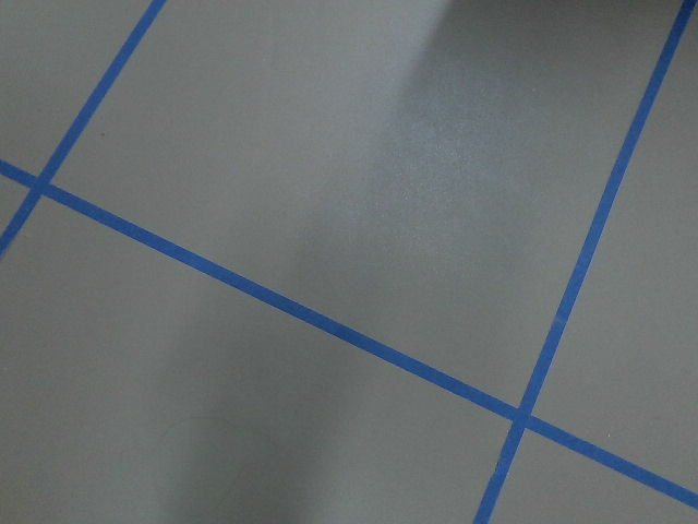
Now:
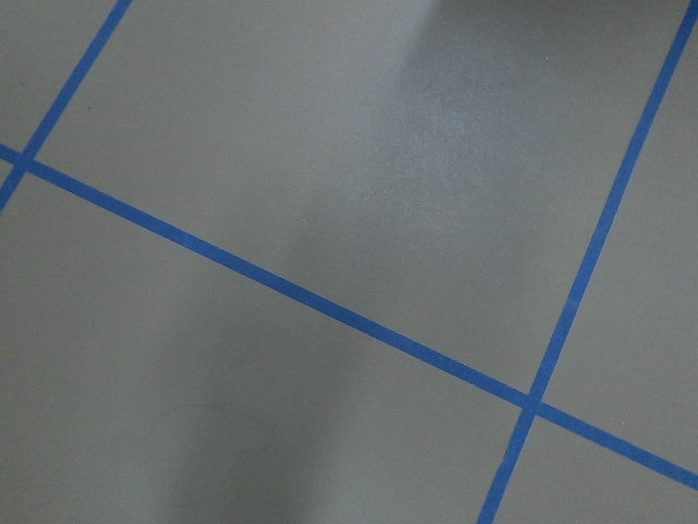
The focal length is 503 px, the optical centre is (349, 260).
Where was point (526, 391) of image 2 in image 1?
[516, 405]
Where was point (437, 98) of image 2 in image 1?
[432, 127]
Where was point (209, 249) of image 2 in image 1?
[216, 269]
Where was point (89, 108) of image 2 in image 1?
[103, 135]
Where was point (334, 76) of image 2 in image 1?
[334, 106]
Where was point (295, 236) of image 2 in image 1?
[296, 257]
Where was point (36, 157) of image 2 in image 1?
[52, 181]
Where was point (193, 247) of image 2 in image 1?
[200, 267]
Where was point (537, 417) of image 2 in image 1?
[526, 430]
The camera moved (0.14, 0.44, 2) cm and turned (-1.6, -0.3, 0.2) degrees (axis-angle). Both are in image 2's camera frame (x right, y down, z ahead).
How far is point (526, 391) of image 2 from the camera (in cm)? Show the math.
In image 1: (516, 405)
Lens distortion: small
Without the rotation = (516, 405) rotated by (1.6, 0.3, -0.2) degrees = (518, 390)
Shift in x = 518 - 526 = -8 px, too small to triangulate
Estimated depth ≈ 35.6 cm
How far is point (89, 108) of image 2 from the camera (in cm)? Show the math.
In image 1: (103, 135)
Lens distortion: small
Without the rotation = (103, 135) rotated by (1.6, 0.3, -0.2) degrees = (104, 121)
Shift in x = 104 - 89 = 15 px
Pixels from centre = 104 - 349 = -245 px
Depth = (focal length × move right - pixels from centre × move ahead) / shift = (503 × 0.14 - (-245) × 2) / 15 = (70.42 - (-490)) / 15 = 560.42 / 15 = 37.4 cm
